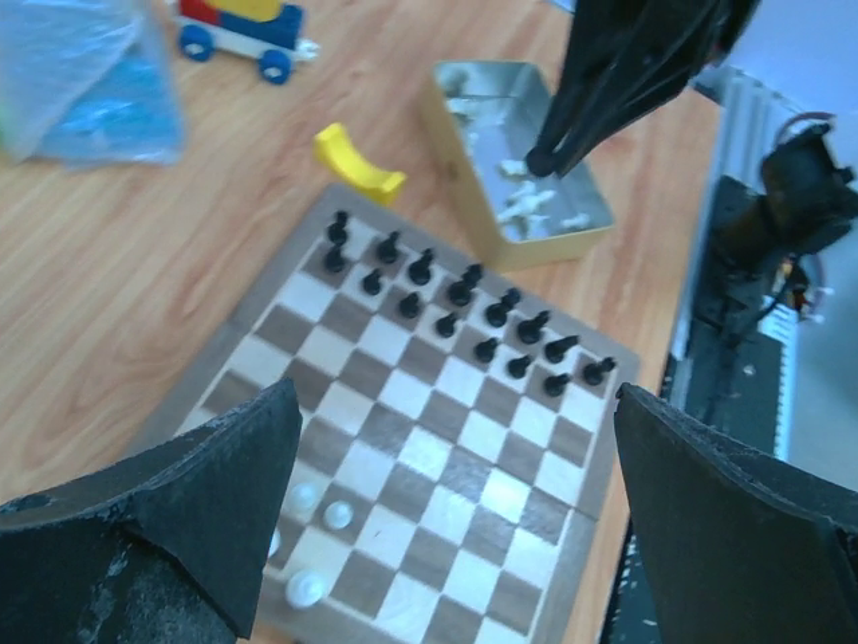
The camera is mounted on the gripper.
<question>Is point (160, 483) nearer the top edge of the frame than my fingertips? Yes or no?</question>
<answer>No.</answer>
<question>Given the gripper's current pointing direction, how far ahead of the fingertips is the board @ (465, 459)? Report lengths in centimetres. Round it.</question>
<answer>10 cm.</answer>
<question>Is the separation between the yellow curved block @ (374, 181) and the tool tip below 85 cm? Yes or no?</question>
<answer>Yes.</answer>
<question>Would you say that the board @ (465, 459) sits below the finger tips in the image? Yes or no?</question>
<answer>Yes.</answer>
